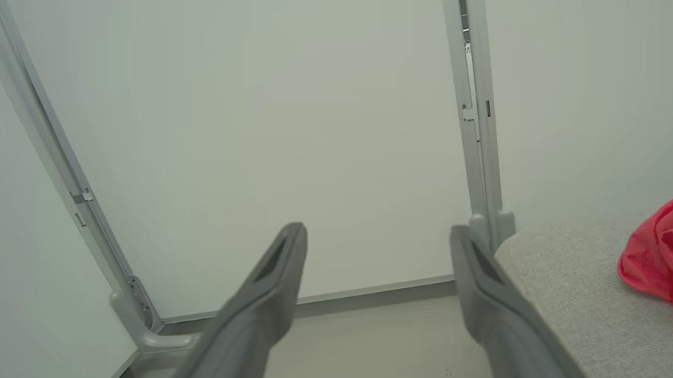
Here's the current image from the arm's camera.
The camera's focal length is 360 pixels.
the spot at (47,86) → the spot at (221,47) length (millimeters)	457
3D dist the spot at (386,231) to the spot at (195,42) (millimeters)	618
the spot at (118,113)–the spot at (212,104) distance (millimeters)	242
